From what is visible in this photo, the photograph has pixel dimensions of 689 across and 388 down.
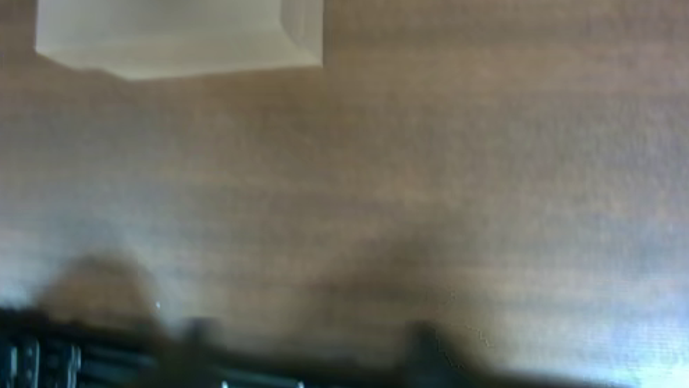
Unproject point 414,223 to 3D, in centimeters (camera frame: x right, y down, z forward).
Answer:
(5.3, 2.2, 35.5)

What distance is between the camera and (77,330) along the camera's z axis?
16.80 inches

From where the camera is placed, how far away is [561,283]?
33.3cm

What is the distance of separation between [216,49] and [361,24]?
0.121 meters

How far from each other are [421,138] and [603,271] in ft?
0.513

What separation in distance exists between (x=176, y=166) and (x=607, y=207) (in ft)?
1.135

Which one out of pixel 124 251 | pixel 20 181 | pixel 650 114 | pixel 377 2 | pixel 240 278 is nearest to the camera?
pixel 650 114

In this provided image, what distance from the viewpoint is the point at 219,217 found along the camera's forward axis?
0.392 meters

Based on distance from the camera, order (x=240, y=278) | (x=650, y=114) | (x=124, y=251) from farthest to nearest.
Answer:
(x=124, y=251) → (x=240, y=278) → (x=650, y=114)

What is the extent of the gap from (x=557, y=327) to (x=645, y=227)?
0.090 meters

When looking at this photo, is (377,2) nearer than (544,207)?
No

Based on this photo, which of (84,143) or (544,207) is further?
(84,143)

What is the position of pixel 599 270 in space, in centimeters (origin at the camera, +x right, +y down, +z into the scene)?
(17.6, 5.3, 32.7)

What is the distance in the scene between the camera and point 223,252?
15.40 inches

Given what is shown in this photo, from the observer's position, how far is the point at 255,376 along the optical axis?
37.1cm

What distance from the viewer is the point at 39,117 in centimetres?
43.7

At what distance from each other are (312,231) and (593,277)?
0.206m

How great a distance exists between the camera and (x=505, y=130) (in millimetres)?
340

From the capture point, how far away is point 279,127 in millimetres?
380

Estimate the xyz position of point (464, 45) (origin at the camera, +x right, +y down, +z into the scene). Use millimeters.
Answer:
(91, -114, 346)

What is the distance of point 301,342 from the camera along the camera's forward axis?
0.376 m

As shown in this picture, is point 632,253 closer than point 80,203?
Yes

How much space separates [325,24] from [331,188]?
5.40 inches
